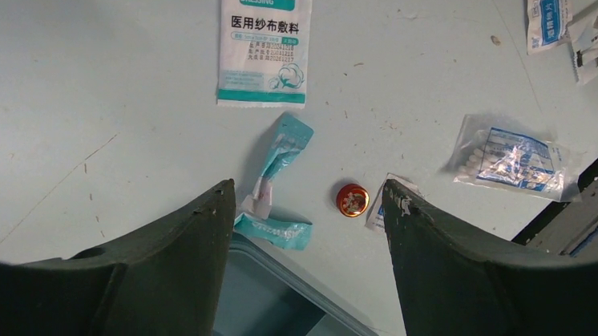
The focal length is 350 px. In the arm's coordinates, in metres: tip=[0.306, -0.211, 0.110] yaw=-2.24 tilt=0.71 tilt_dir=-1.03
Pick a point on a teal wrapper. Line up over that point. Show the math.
Teal wrapper: at (280, 152)
Going straight down, the gripper lands at: (267, 141)
Offset right in the image ≈ 0.007 m
Offset up in the image ≈ -0.007 m
Image right, in the arm's axes = (cos(yaw), sin(yaw)) = (cos(-2.24), sin(-2.24)) = (-0.620, -0.784)
Image up, in the arm's axes = (-sin(yaw), cos(yaw)) = (0.784, -0.620)
Move = offset right * image right + offset up * image up = 0.007 * (-0.620, -0.784) + (-0.007) * (0.784, -0.620) = (-0.010, -0.001) m
Goal = tip + move = (0.306, -0.211) + (-0.010, -0.001) = (0.296, -0.212) m
Length of the move = sqrt((-0.010)^2 + (-0.001)^2) = 0.010 m
Lined up to begin with (within 0.02 m)? 0.010 < 0.02, so yes
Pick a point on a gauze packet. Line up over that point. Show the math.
Gauze packet: at (266, 27)
Going straight down, the gripper lands at: (267, 141)
Offset right in the image ≈ 0.000 m
Offset up in the image ≈ 0.077 m
Image right, in the arm's axes = (cos(yaw), sin(yaw)) = (cos(-2.24), sin(-2.24)) = (-0.620, -0.784)
Image up, in the arm's axes = (-sin(yaw), cos(yaw)) = (0.784, -0.620)
Move = offset right * image right + offset up * image up = 0.000 * (-0.620, -0.784) + 0.077 * (0.784, -0.620) = (0.060, -0.048) m
Goal = tip + move = (0.306, -0.211) + (0.060, -0.048) = (0.366, -0.259) m
Length of the move = sqrt(0.060^2 + (-0.048)^2) = 0.077 m
Lined up to begin with (within 0.02 m)? 0.077 >= 0.02, so no
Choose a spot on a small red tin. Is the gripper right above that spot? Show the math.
Small red tin: at (353, 200)
Going straight down, the gripper lands at: (267, 141)
Offset right in the image ≈ 0.064 m
Offset up in the image ≈ -0.050 m
Image right, in the arm's axes = (cos(yaw), sin(yaw)) = (cos(-2.24), sin(-2.24)) = (-0.620, -0.784)
Image up, in the arm's axes = (-sin(yaw), cos(yaw)) = (0.784, -0.620)
Move = offset right * image right + offset up * image up = 0.064 * (-0.620, -0.784) + (-0.050) * (0.784, -0.620) = (-0.079, -0.019) m
Goal = tip + move = (0.306, -0.211) + (-0.079, -0.019) = (0.227, -0.230) m
Length of the move = sqrt((-0.079)^2 + (-0.019)^2) = 0.081 m
Lined up (within 0.02 m)? 0.081 >= 0.02, so no
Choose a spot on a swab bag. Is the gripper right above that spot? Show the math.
Swab bag: at (514, 161)
Going straight down, the gripper lands at: (267, 141)
Offset right in the image ≈ 0.210 m
Offset up in the image ≈ -0.029 m
Image right, in the arm's axes = (cos(yaw), sin(yaw)) = (cos(-2.24), sin(-2.24)) = (-0.620, -0.784)
Image up, in the arm's axes = (-sin(yaw), cos(yaw)) = (0.784, -0.620)
Move = offset right * image right + offset up * image up = 0.210 * (-0.620, -0.784) + (-0.029) * (0.784, -0.620) = (-0.153, -0.147) m
Goal = tip + move = (0.306, -0.211) + (-0.153, -0.147) = (0.153, -0.358) m
Length of the move = sqrt((-0.153)^2 + (-0.147)^2) = 0.212 m
Lined up (within 0.02 m)? 0.212 >= 0.02, so no
